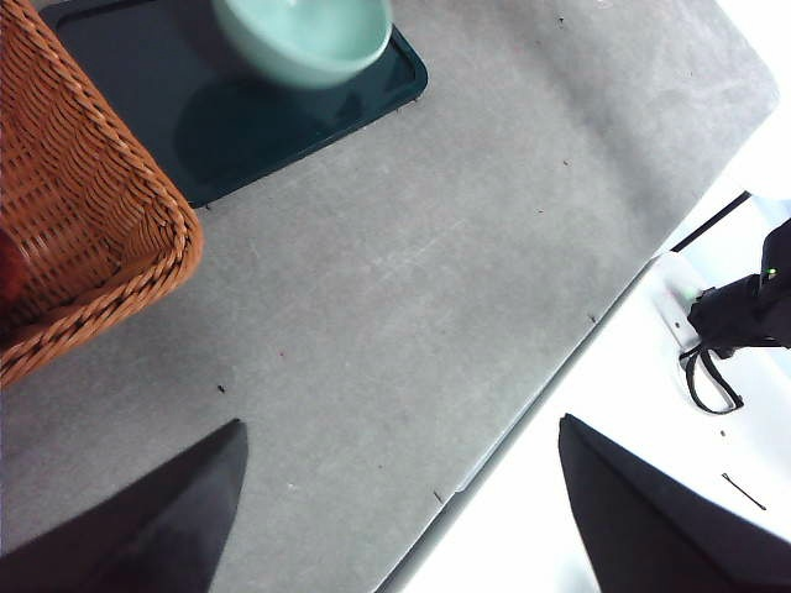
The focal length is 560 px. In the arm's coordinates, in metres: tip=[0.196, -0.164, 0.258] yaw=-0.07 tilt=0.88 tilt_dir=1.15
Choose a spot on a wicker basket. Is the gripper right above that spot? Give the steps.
Wicker basket: at (111, 237)
Spot straight below the gripper: (250, 521)
Gap right in the image ≈ -0.100 m
Gap up in the image ≈ 0.148 m
Image right, in the arm's axes = (cos(yaw), sin(yaw)) = (cos(-0.07), sin(-0.07)) = (0.998, -0.070)
Image up, in the arm's axes = (-sin(yaw), cos(yaw)) = (0.070, 0.998)
Move = gap right * image right + gap up * image up = -0.100 * (0.998, -0.070) + 0.148 * (0.070, 0.998) = (-0.089, 0.155) m
New position = tip + move = (0.196, -0.164) + (-0.089, 0.155) = (0.107, -0.009) m
Distance to move = sqrt((-0.089)^2 + 0.155^2) = 0.179 m
Lined up (within 0.02 m)? 0.179 >= 0.02, so no
